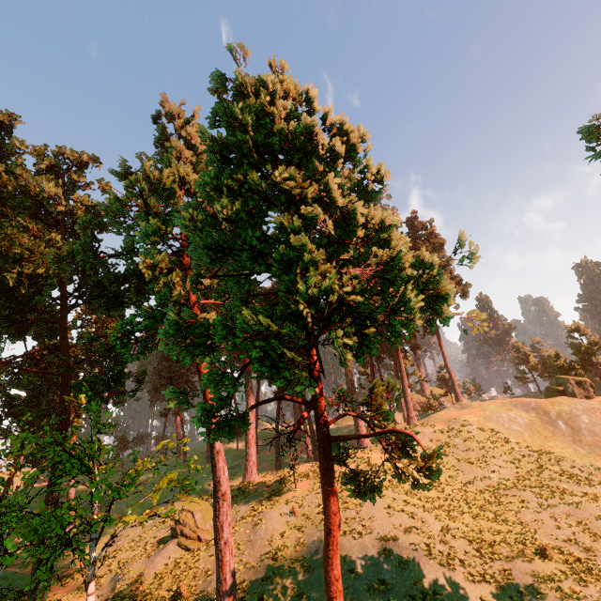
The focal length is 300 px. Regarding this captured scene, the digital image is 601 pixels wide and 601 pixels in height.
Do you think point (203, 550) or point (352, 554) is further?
point (203, 550)

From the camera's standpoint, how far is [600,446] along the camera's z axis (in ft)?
93.4

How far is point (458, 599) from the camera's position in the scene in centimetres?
1498

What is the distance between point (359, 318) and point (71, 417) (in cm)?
3864

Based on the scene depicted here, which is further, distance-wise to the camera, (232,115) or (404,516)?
(404,516)

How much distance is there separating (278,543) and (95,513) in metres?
11.0

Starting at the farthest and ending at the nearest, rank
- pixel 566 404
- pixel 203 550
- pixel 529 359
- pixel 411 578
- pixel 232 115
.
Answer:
pixel 529 359 → pixel 566 404 → pixel 203 550 → pixel 411 578 → pixel 232 115

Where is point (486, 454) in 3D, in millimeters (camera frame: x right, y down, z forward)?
(17378, 14314, 28016)

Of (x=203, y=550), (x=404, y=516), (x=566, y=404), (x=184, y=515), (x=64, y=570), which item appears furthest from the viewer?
(x=566, y=404)

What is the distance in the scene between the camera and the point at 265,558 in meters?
17.8

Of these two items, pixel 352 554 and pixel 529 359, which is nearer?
pixel 352 554

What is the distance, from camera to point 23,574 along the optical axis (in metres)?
26.9

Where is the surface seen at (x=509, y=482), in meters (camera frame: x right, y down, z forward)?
(17.19, 14.95, 24.72)

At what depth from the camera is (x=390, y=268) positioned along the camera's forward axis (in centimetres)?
627

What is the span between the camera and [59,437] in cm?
1473

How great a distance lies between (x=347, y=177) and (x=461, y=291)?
23.7 m

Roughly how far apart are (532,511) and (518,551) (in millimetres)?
5138

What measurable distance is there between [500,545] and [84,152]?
151 ft

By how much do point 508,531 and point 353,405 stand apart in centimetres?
1872

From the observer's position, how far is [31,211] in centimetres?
2403

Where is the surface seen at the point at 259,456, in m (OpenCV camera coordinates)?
(-6.52, 24.96, 47.97)

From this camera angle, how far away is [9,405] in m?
25.4

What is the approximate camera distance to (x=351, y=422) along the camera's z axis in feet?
207
